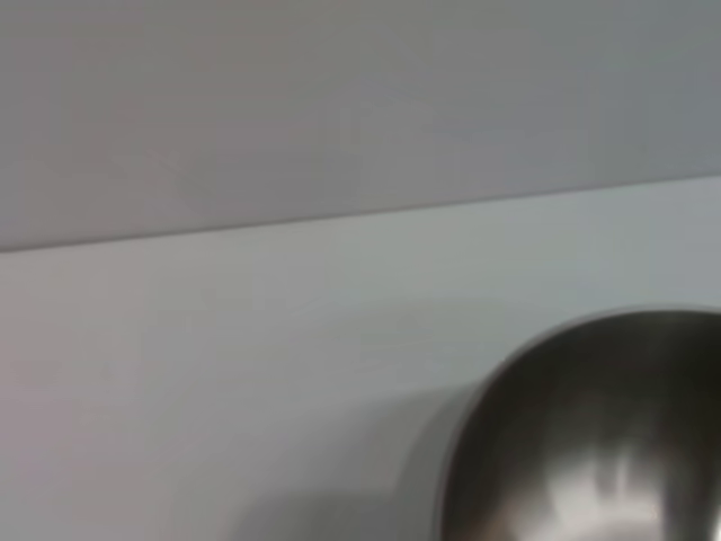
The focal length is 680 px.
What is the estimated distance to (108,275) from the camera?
0.427m

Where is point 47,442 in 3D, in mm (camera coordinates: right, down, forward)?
(-155, 86, 353)

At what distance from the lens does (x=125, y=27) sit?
12.91 inches

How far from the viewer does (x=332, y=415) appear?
1.203 ft

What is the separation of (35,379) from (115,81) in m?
0.166

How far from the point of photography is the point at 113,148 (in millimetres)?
381

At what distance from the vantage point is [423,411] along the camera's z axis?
14.56 inches

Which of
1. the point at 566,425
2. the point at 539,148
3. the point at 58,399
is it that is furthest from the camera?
the point at 539,148

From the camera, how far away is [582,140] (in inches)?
17.65

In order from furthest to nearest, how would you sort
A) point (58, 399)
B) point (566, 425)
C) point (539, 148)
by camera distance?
point (539, 148)
point (58, 399)
point (566, 425)

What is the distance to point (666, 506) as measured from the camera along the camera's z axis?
319 millimetres

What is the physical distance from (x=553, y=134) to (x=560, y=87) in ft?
0.122

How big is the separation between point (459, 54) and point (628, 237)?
18.0 cm

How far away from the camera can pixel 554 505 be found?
314mm

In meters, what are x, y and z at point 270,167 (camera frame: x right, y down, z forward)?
(-0.049, -0.064, 0.414)

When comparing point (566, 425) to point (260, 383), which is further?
point (260, 383)

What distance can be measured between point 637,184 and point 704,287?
0.318 feet

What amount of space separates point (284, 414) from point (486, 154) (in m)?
0.208

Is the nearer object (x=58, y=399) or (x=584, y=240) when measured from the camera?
(x=58, y=399)

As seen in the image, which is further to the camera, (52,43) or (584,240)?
(584,240)

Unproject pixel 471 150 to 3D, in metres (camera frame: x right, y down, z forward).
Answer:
(0.075, -0.078, 0.436)

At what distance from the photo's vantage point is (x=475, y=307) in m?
0.420

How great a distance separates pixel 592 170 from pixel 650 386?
20.1cm
